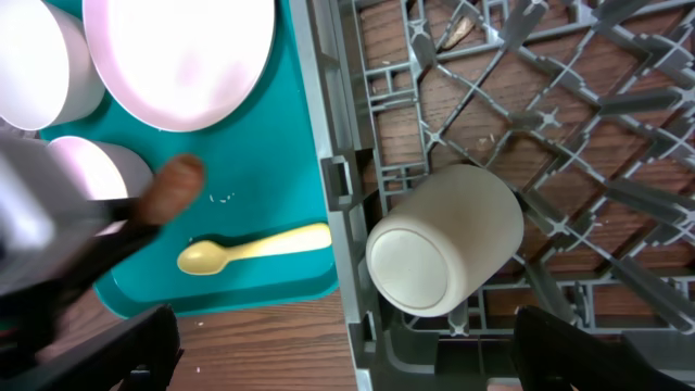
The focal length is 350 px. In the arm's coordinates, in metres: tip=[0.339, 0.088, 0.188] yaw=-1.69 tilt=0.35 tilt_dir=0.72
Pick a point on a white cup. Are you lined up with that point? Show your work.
White cup: at (445, 239)
Spot straight below the gripper: (390, 231)
Gap right in the picture ≈ 0.026 m
Gap up in the picture ≈ 0.000 m
Picture right, in the arm's axes = (cos(yaw), sin(yaw)) = (cos(-1.69), sin(-1.69)) = (-0.119, -0.993)
Picture up, in the arm's axes = (-sin(yaw), cos(yaw)) = (0.993, -0.119)
Move = gap right × picture right + gap up × picture up = 0.026 × (-0.119, -0.993) + 0.000 × (0.993, -0.119) = (-0.003, -0.026) m
Goal = tip + move = (0.339, 0.088) + (-0.003, -0.026) = (0.336, 0.062) m
Length of the move = √((-0.003)² + (-0.026)²) = 0.026 m
Lined up (within 0.02 m)? 0.026 ≥ 0.02, so no
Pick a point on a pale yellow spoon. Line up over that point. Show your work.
Pale yellow spoon: at (206, 256)
Spot straight below the gripper: (390, 231)
Gap right in the picture ≈ -0.186 m
Gap up in the picture ≈ -0.072 m
Picture right, in the arm's axes = (cos(yaw), sin(yaw)) = (cos(-1.69), sin(-1.69)) = (-0.119, -0.993)
Picture up, in the arm's axes = (-sin(yaw), cos(yaw)) = (0.993, -0.119)
Move = gap right × picture right + gap up × picture up = -0.186 × (-0.119, -0.993) + (-0.072) × (0.993, -0.119) = (-0.049, 0.193) m
Goal = tip + move = (0.339, 0.088) + (-0.049, 0.193) = (0.290, 0.281) m
Length of the move = √((-0.049)² + 0.193²) = 0.199 m
Lined up already (within 0.02 m)? 0.199 ≥ 0.02, so no
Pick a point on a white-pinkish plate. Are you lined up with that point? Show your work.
White-pinkish plate: at (179, 50)
Spot straight below the gripper: (390, 231)
Gap right in the picture ≈ -0.206 m
Gap up in the picture ≈ 0.114 m
Picture right, in the arm's axes = (cos(yaw), sin(yaw)) = (cos(-1.69), sin(-1.69)) = (-0.119, -0.993)
Picture up, in the arm's axes = (-sin(yaw), cos(yaw)) = (0.993, -0.119)
Move = gap right × picture right + gap up × picture up = -0.206 × (-0.119, -0.993) + 0.114 × (0.993, -0.119) = (0.138, 0.191) m
Goal = tip + move = (0.339, 0.088) + (0.138, 0.191) = (0.477, 0.279) m
Length of the move = √(0.138² + 0.191²) = 0.236 m
Lined up (within 0.02 m)? 0.236 ≥ 0.02, so no
